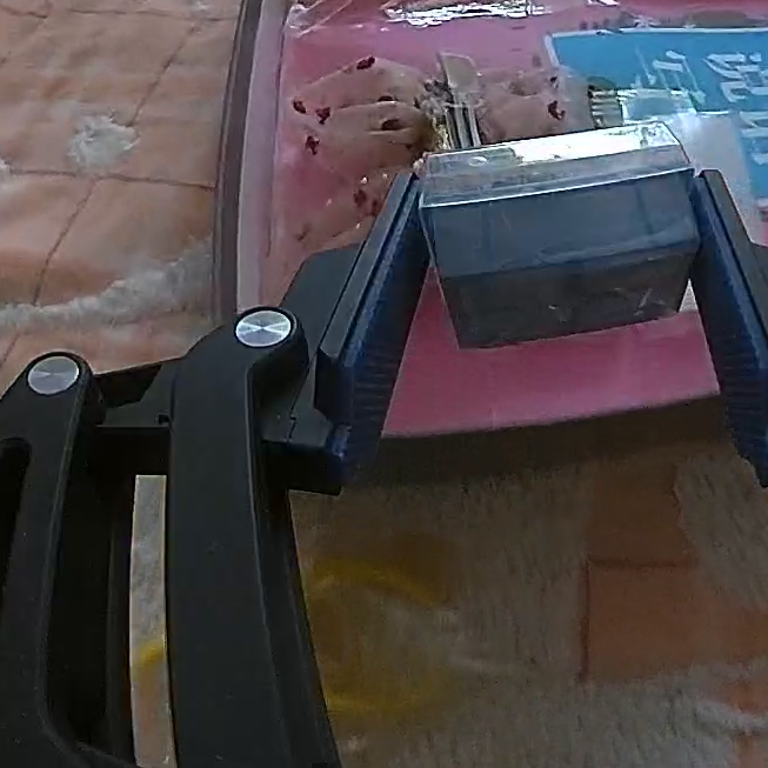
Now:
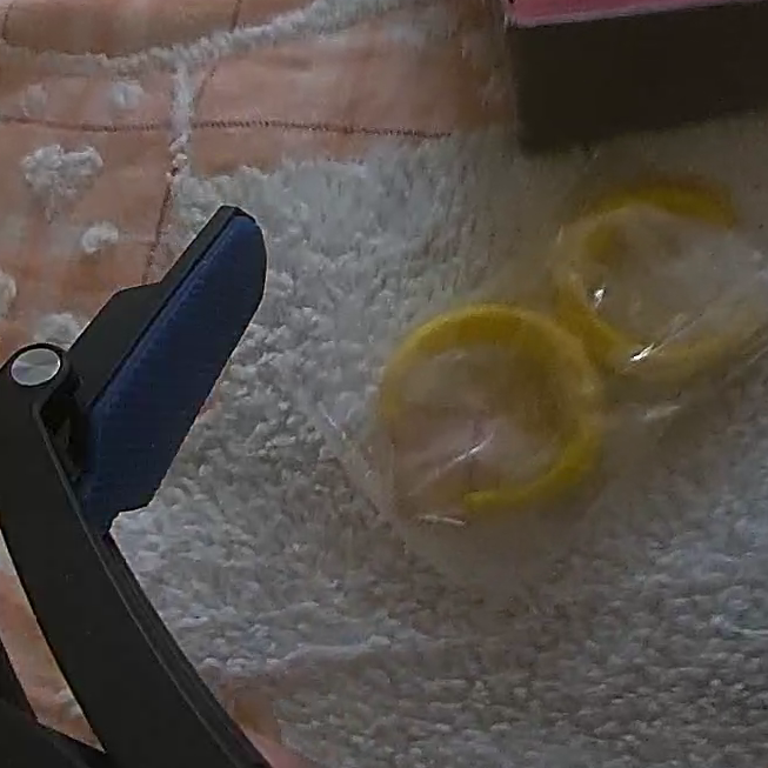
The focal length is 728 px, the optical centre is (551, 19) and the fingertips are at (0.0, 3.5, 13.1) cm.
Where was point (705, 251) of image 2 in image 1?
[406, 624]
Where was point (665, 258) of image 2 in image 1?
[365, 629]
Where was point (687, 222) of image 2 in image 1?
[390, 601]
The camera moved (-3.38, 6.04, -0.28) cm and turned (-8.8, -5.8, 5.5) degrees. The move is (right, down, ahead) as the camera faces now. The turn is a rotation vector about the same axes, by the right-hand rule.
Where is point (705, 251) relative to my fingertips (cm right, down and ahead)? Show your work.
Match in image 1: (406, 624)
Lens distortion: too large to triangulate
Estimated depth ≈ 12.6 cm
Right of the camera ≈ 2.8 cm
Down from the camera ≈ 4.2 cm
Offset = (right, down, depth) − fingertips = (2.8, 4.2, 12.6) − (0.0, 3.5, 13.1) = (2.8, 0.7, -0.5) cm
Between the fingers? maybe
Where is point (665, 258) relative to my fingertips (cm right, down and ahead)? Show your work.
Match in image 1: (365, 629)
Lens distortion: too large to triangulate
Estimated depth ≈ 12.3 cm
Right of the camera ≈ 2.0 cm
Down from the camera ≈ 4.2 cm
Offset = (right, down, depth) − fingertips = (2.0, 4.2, 12.3) − (0.0, 3.5, 13.1) = (2.0, 0.7, -0.8) cm
Between the fingers? maybe
